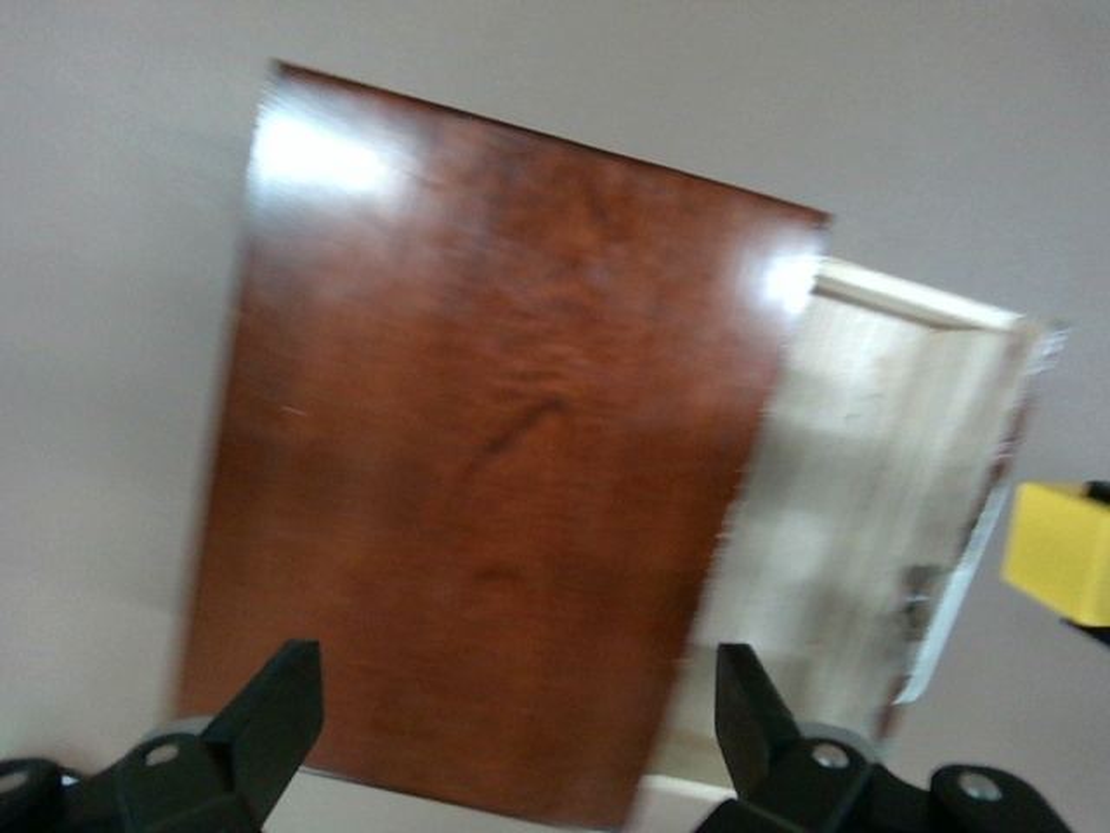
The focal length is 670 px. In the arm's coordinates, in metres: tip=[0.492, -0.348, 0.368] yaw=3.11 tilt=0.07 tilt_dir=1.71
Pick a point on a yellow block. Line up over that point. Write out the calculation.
Yellow block: pixel (1058, 554)
Where the gripper would land: (535, 497)
Error right in the picture ≈ 0.196 m
Error up in the picture ≈ -0.005 m
Picture right, in the arm's axes = (cos(yaw), sin(yaw)) = (cos(3.11), sin(3.11)) = (-1.000, 0.032)
Picture up, in the arm's axes = (-sin(yaw), cos(yaw)) = (-0.032, -1.000)
Move = error right × picture right + error up × picture up = 0.196 × (-1.000, 0.032) + (-0.005) × (-0.032, -1.000) = (-0.196, 0.011) m
Target = tip + move = (0.492, -0.348) + (-0.196, 0.011) = (0.296, -0.337) m
Length of the move = √((-0.196)² + 0.011²) = 0.196 m
Lined up already (within 0.02 m)? 0.196 ≥ 0.02, so no
